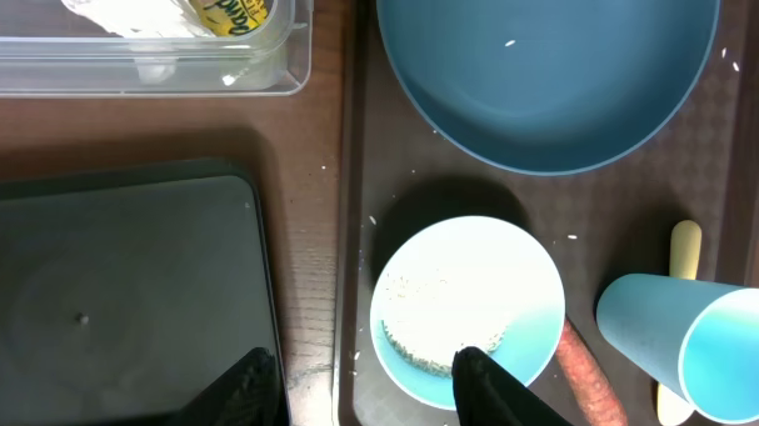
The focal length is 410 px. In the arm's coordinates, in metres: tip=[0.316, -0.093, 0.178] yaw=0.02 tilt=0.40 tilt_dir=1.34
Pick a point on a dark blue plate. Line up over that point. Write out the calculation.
Dark blue plate: at (549, 81)
Where the gripper would land: (332, 254)
Error right in the picture ≈ 0.146 m
Error up in the picture ≈ 0.120 m
Picture right, in the arm's axes = (cos(yaw), sin(yaw)) = (cos(0.02), sin(0.02)) = (1.000, 0.020)
Picture up, in the arm's axes = (-sin(yaw), cos(yaw)) = (-0.020, 1.000)
Move = error right × picture right + error up × picture up = 0.146 × (1.000, 0.020) + 0.120 × (-0.020, 1.000) = (0.144, 0.123) m
New position = tip + move = (0.316, -0.093) + (0.144, 0.123) = (0.460, 0.030) m
Distance to move = √(0.144² + 0.123²) = 0.189 m
Lined up before moving (within 0.02 m)? 0.189 ≥ 0.02, so no
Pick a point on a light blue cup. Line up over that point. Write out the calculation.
Light blue cup: at (679, 324)
Where the gripper would land: (332, 254)
Error right in the picture ≈ 0.186 m
Error up in the picture ≈ -0.027 m
Picture right, in the arm's axes = (cos(yaw), sin(yaw)) = (cos(0.02), sin(0.02)) = (1.000, 0.020)
Picture up, in the arm's axes = (-sin(yaw), cos(yaw)) = (-0.020, 1.000)
Move = error right × picture right + error up × picture up = 0.186 × (1.000, 0.020) + (-0.027) × (-0.020, 1.000) = (0.187, -0.023) m
New position = tip + move = (0.316, -0.093) + (0.187, -0.023) = (0.503, -0.116) m
Distance to move = √(0.187² + (-0.023)²) = 0.188 m
Lined up before moving (within 0.02 m)? 0.188 ≥ 0.02, so no
